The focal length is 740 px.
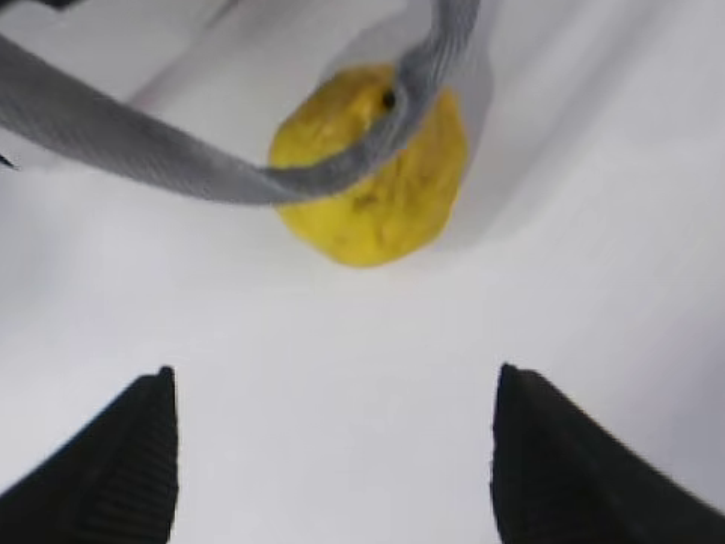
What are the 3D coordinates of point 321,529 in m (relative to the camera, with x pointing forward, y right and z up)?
(0.336, -0.019, -0.117)

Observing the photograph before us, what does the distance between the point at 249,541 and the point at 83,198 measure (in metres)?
0.187

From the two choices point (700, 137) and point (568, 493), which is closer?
point (568, 493)

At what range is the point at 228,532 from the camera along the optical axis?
34.1 cm

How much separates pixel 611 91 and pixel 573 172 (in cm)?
4.3

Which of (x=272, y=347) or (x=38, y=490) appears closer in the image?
(x=38, y=490)

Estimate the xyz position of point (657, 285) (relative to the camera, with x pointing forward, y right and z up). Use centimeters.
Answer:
(33.3, 13.0, -0.6)

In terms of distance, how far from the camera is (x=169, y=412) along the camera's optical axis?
114mm

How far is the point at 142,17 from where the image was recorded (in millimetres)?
381

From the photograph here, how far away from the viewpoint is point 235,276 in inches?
14.06

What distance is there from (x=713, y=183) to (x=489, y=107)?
105mm

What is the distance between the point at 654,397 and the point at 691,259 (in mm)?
63

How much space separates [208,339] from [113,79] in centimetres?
14.6

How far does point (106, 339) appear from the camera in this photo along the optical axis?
36.1 centimetres

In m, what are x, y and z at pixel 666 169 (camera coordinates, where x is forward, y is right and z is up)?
(0.341, 0.138, 0.046)

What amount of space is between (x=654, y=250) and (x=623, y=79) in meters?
0.082

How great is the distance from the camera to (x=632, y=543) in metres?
0.074

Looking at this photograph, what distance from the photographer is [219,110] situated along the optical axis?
14.54 inches

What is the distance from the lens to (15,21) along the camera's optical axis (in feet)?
1.277

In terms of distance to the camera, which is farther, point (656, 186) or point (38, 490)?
point (656, 186)

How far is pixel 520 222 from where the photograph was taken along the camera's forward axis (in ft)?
1.134
